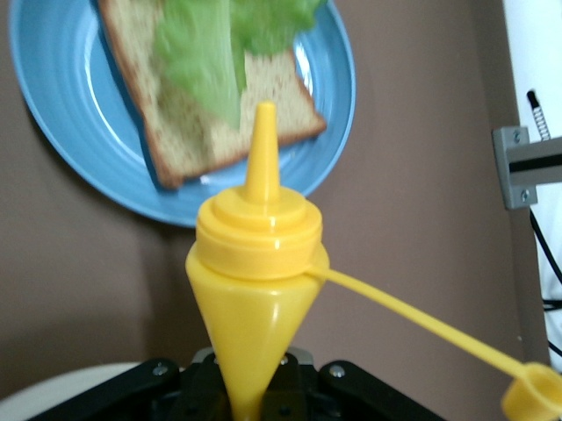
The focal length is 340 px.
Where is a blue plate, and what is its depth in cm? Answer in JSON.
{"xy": [73, 88], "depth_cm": 18.8}
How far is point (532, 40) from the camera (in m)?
0.362
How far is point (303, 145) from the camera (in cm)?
23.9
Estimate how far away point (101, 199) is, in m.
0.199
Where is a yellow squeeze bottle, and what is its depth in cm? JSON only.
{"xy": [258, 231], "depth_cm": 8.7}
